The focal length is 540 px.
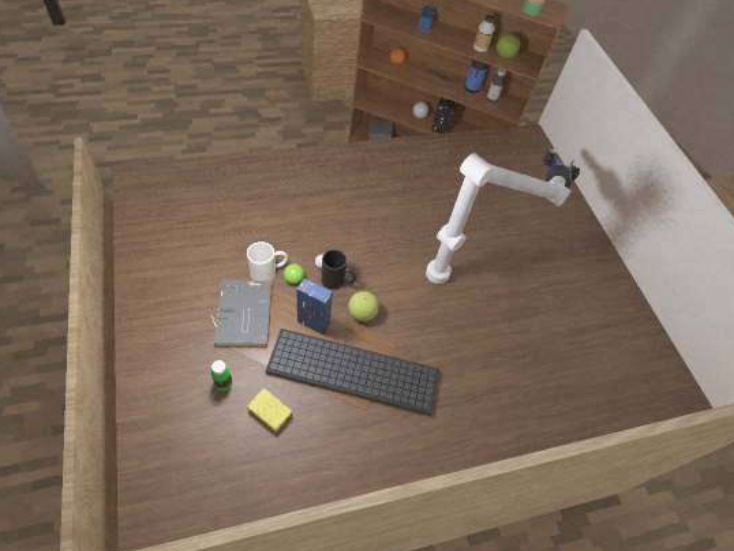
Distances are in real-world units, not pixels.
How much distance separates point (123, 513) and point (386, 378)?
0.67 m

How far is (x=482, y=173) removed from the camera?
121.6 cm

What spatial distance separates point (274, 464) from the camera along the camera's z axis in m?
1.23

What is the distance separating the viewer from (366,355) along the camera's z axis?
1.40m

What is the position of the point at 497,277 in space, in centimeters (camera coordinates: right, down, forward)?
(39.2, 0.7, 161.3)

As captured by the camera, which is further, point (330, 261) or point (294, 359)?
point (330, 261)

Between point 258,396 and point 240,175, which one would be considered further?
point 240,175

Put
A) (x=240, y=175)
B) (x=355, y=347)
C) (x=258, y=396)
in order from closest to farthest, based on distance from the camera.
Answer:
(x=258, y=396), (x=355, y=347), (x=240, y=175)

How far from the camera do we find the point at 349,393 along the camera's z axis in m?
1.34

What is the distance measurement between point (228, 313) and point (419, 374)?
531mm

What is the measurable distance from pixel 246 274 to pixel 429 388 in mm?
602

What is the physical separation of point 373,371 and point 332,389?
0.12 m

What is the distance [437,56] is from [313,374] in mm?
1473

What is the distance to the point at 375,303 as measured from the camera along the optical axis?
4.720ft

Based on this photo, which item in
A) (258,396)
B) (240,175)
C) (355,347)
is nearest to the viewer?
(258,396)

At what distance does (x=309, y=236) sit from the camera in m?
1.63

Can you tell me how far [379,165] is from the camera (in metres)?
1.83

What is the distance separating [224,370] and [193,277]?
0.36 meters

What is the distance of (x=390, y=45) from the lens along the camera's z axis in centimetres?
223.9

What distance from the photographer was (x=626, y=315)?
1.58 m

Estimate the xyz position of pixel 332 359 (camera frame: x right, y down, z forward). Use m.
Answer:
(-0.090, 0.218, 1.382)

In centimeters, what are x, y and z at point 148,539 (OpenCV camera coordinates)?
(-46.6, 56.2, 111.8)
